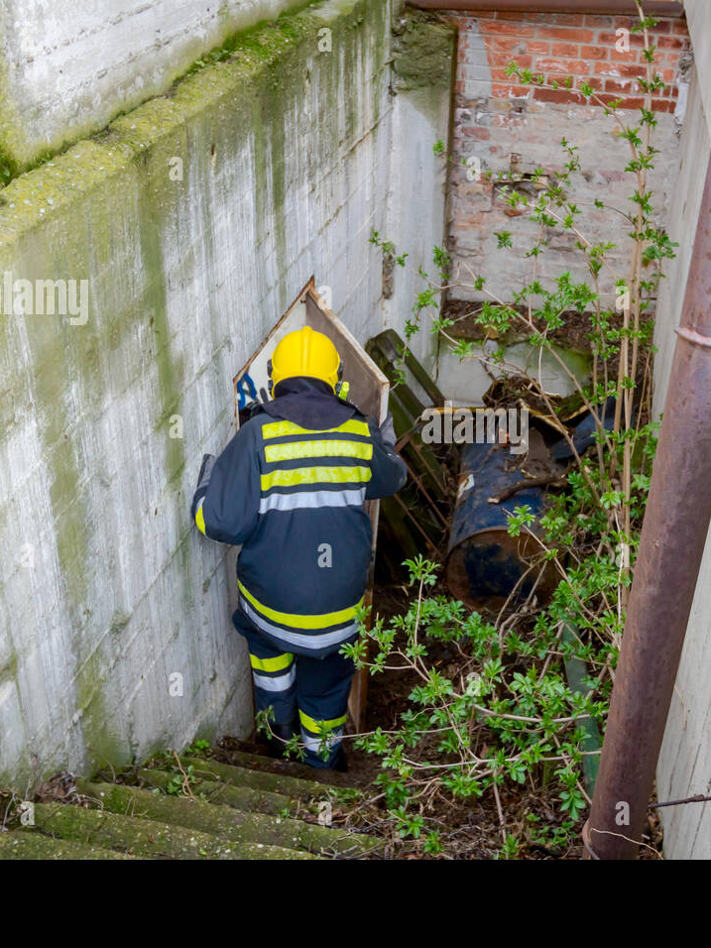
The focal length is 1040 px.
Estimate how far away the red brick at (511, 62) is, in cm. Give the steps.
Edge pixels: (489, 61), (533, 61)
Real size: about 29.4 cm
Size in pixels = 533 - 489 = 44 px
Depth = focal length * real size / size in pixels = 1040 * 29.4 / 44 = 694.9 cm
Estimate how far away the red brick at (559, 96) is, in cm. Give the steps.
Edge pixels: (533, 94), (583, 99)
Real size: about 33.8 cm
Size in pixels = sqrt((583 - 533)^2 + (99 - 94)^2) = 50 px
Depth = focal length * real size / size in pixels = 1040 * 33.8 / 50 = 703.0 cm
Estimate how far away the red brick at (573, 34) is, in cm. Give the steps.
Edge pixels: (551, 33), (596, 36)
Real size: about 29.5 cm
Size in pixels = sqrt((596 - 551)^2 + (36 - 33)^2) = 45 px
Depth = focal length * real size / size in pixels = 1040 * 29.5 / 45 = 681.8 cm
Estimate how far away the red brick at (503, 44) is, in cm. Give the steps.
Edge pixels: (485, 44), (526, 46)
Real size: about 27.6 cm
Size in pixels = sqrt((526 - 485)^2 + (46 - 44)^2) = 41 px
Depth = focal length * real size / size in pixels = 1040 * 27.6 / 41 = 700.1 cm
